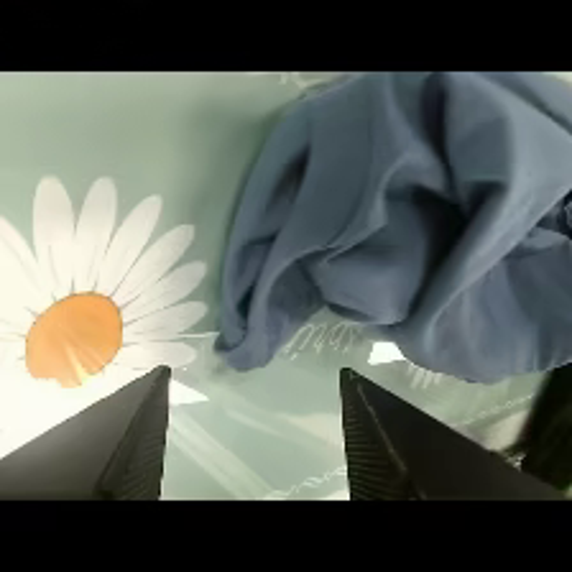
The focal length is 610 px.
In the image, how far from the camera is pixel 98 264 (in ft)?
0.73

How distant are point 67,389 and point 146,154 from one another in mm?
92

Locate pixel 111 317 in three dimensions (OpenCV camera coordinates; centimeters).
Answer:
(-5.9, 0.8, 23.3)

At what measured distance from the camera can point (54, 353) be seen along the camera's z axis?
221 mm

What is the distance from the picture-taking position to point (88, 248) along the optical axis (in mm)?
217

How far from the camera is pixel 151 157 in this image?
0.22m

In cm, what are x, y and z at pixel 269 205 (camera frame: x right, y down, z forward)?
(0.1, -3.9, 26.5)

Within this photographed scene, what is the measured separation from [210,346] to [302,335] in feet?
0.21

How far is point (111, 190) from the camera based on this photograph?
0.22 metres

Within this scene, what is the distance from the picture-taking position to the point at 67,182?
20.4 cm

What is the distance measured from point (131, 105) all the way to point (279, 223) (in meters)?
0.09

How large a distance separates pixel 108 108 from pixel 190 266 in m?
0.07

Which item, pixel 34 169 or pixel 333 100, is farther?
pixel 333 100

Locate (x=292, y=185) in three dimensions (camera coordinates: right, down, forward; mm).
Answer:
(11, -49, 269)

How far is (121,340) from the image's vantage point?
0.789 ft

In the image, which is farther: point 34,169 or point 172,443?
point 172,443

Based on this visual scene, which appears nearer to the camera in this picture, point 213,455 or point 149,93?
point 149,93

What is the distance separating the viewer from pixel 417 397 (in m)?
0.46

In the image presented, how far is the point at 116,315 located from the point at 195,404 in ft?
0.23

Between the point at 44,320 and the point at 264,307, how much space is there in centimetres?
10.3

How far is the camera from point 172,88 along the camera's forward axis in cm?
22.2
